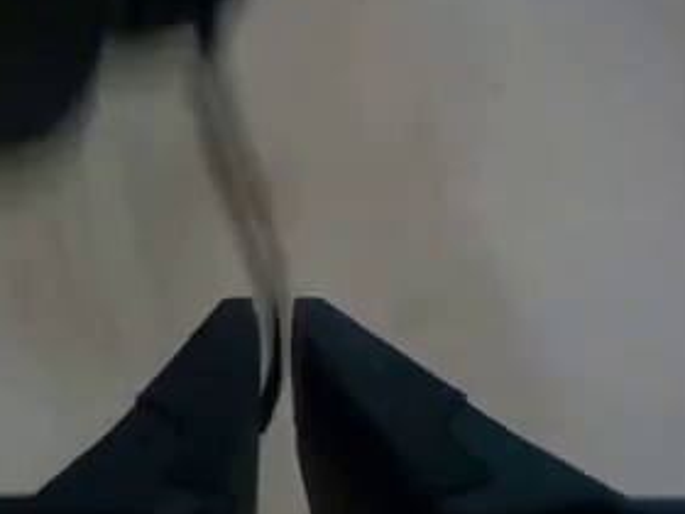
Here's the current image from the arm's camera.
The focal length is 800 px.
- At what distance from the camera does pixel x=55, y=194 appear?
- The camera is 201 millimetres from pixel x=55, y=194.
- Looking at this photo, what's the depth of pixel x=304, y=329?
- 95 millimetres or so.
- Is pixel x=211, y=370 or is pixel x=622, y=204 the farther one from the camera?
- Pixel x=622, y=204, I'd say.
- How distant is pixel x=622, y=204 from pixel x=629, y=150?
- I get 20 millimetres.
